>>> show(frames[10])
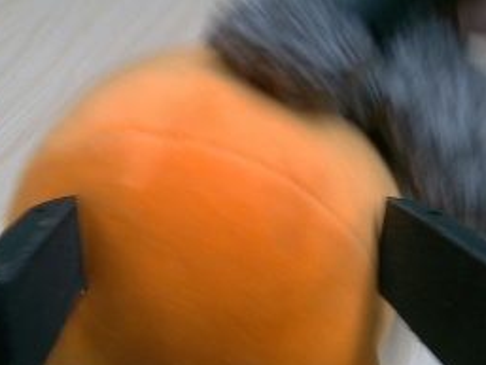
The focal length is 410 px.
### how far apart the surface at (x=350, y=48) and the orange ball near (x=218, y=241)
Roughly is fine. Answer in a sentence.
The actual distance between the surface at (x=350, y=48) and the orange ball near (x=218, y=241) is close to 64mm.

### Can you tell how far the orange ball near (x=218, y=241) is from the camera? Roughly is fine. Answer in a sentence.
Along the camera's viewing axis, the orange ball near (x=218, y=241) is 81mm out.

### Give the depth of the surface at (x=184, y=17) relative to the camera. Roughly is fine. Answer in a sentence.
The surface at (x=184, y=17) sits 356mm from the camera.

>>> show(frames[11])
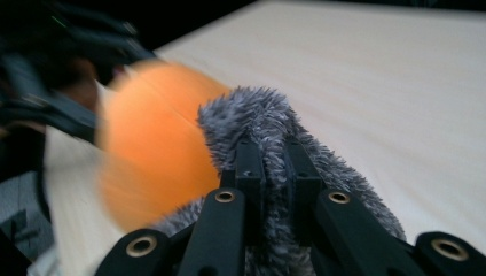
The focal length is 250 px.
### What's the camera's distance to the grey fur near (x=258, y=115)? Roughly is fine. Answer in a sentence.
The distance between the lens and the grey fur near (x=258, y=115) is 125mm.

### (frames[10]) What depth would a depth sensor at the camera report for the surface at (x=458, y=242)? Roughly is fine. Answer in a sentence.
The camera's distance to the surface at (x=458, y=242) comes out to 76mm.

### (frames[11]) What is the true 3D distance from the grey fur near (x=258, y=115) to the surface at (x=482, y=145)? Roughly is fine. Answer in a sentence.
From the grey fur near (x=258, y=115) to the surface at (x=482, y=145) it is 215mm.

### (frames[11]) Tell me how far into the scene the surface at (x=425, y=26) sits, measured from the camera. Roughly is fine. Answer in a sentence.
The scene depth at the surface at (x=425, y=26) is 382mm.

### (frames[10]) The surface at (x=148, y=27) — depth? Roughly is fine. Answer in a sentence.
The distance between the lens and the surface at (x=148, y=27) is 341mm.

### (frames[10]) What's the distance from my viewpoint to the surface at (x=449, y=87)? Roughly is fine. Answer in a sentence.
The estimated depth of the surface at (x=449, y=87) from the camera is 127mm.

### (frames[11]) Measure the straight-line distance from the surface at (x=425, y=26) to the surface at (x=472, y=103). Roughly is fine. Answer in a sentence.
The direct distance between the surface at (x=425, y=26) and the surface at (x=472, y=103) works out to 197mm.

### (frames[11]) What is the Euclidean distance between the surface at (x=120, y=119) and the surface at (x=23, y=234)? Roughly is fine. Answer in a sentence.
The estimated distance from the surface at (x=23, y=234) to the surface at (x=120, y=119) is 1492mm.

